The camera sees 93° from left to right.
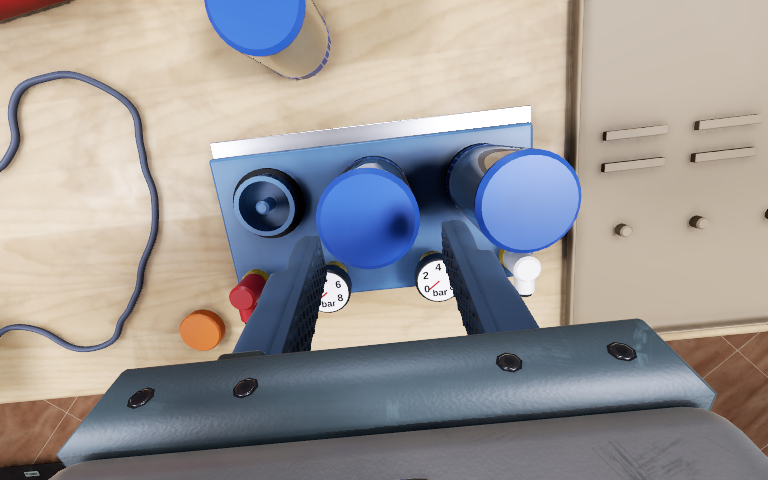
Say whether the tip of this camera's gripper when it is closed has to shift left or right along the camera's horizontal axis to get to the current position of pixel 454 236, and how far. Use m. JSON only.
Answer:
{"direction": "right", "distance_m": 0.029}

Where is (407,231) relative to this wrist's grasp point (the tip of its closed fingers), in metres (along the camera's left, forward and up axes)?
(-0.014, 0.041, 0.008)

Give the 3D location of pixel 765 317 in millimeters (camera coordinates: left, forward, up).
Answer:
(-391, 373, -79)

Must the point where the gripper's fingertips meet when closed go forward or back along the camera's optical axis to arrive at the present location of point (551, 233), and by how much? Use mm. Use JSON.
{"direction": "forward", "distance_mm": 41}

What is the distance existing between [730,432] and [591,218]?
0.334 meters

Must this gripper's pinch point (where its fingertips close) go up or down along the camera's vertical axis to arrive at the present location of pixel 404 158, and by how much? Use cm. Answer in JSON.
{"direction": "up", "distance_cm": 7.1}

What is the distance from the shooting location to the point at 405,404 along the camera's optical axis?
2.47 inches

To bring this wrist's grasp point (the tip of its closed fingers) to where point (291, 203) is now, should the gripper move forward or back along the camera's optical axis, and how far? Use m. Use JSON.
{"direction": "forward", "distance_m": 0.133}

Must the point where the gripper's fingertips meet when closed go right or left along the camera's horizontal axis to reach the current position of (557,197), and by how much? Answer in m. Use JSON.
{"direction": "right", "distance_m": 0.096}

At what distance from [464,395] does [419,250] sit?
0.263 meters

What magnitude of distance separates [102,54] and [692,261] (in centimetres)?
57.8

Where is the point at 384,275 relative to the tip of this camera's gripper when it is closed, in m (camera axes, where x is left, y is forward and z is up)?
(-0.001, 0.167, -0.029)

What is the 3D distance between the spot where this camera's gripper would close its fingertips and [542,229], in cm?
9.9

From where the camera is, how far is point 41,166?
341 millimetres

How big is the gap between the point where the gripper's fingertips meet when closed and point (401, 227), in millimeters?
43

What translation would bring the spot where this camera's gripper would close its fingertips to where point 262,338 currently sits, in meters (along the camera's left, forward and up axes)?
(0.033, -0.063, -0.024)

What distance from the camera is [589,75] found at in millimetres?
312

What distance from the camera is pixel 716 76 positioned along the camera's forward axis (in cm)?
31.2

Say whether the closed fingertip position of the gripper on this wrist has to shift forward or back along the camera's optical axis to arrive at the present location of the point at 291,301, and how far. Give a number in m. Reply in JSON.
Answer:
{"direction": "back", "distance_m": 0.047}

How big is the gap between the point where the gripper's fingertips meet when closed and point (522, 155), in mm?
93
